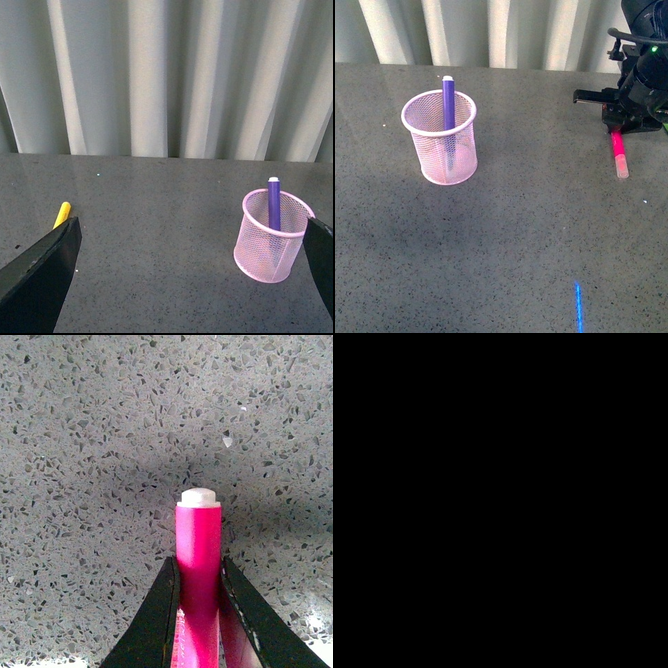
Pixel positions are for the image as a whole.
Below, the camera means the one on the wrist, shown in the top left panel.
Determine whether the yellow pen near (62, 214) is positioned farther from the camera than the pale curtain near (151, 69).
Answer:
no
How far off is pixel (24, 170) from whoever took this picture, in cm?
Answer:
58.6 cm
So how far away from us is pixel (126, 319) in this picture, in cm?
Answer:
31.9 cm
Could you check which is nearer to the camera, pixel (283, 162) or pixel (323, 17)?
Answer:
pixel (323, 17)
